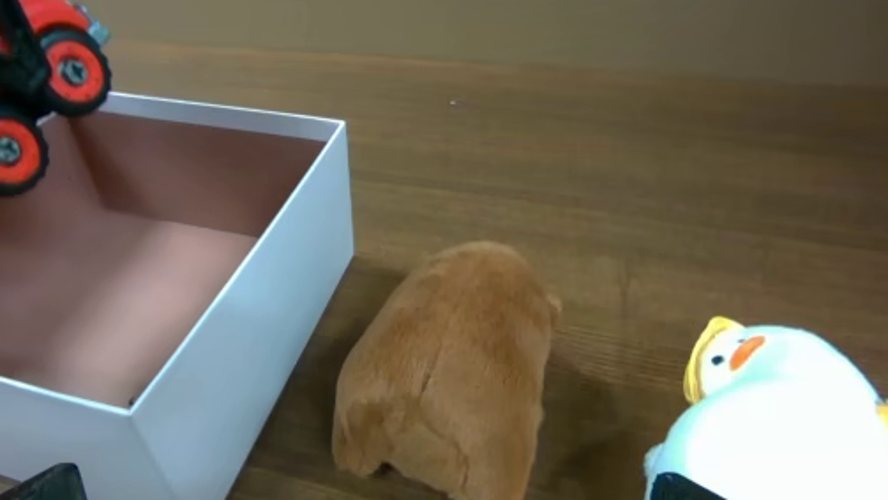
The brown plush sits 196 mm from the camera.
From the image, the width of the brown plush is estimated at 71 mm.
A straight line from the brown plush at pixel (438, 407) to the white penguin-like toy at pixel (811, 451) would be 112 mm long.
